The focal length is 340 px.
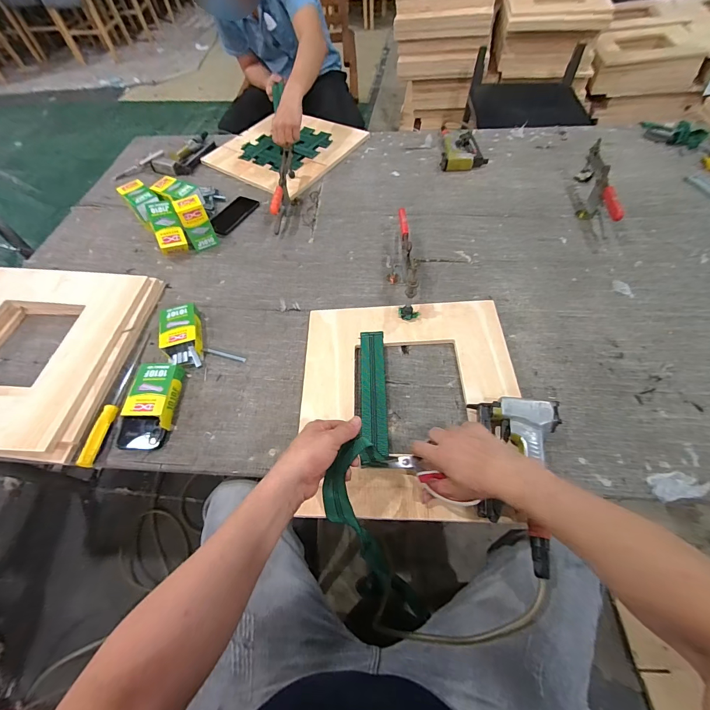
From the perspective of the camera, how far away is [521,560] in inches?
20.07

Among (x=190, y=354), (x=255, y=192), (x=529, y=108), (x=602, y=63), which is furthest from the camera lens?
(x=602, y=63)

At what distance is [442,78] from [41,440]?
7.200 ft

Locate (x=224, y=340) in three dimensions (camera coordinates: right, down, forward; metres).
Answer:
(-0.287, -0.033, 0.745)

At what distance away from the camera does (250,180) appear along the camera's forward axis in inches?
42.18

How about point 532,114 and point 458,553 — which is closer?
point 458,553

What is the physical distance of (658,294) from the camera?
739mm

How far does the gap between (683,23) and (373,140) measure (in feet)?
6.205

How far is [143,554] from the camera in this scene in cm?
100.1

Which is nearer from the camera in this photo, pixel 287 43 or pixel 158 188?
pixel 158 188

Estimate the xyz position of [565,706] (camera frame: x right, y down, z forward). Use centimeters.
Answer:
(24.6, 41.2, 39.8)

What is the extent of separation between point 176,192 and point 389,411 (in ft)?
2.616

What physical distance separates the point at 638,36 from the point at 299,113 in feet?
6.414

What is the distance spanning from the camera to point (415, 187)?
39.59 inches

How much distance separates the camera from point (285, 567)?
51.4 cm

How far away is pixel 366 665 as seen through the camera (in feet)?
1.424

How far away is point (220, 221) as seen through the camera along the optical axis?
0.963 metres

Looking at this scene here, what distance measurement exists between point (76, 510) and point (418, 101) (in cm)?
239.1

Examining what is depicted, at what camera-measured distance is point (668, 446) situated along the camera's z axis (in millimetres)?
567

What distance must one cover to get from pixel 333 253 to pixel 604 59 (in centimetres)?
189.4

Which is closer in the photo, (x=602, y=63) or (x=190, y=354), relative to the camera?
(x=190, y=354)

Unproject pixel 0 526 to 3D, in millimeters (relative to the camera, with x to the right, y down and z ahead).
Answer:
(-1117, 539, 1069)

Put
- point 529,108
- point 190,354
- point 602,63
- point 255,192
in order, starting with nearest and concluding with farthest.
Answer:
point 190,354 < point 255,192 < point 529,108 < point 602,63
